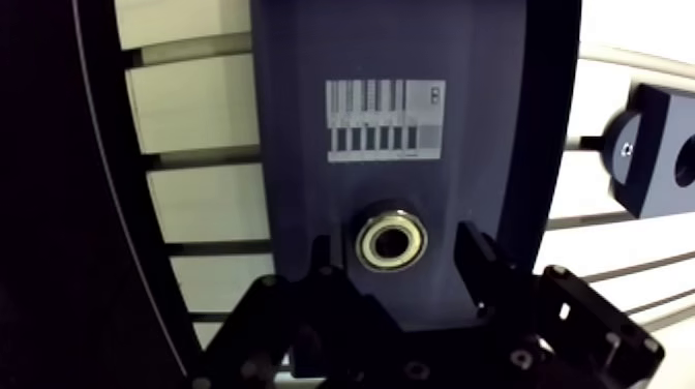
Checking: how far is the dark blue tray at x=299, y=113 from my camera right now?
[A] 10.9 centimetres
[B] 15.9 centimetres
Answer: [B]
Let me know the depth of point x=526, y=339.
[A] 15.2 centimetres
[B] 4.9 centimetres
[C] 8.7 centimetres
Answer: [C]
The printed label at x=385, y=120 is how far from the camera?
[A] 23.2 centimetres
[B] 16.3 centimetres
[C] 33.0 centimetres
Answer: [B]
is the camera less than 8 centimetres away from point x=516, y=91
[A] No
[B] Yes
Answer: [A]
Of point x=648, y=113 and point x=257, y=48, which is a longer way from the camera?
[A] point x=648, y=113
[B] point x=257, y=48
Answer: [A]
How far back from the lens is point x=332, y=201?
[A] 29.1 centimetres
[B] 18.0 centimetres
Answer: [B]
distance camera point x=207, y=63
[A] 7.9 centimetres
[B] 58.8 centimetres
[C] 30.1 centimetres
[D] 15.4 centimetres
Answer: [D]
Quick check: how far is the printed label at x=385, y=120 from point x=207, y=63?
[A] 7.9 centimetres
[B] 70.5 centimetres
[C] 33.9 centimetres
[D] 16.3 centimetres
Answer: [A]
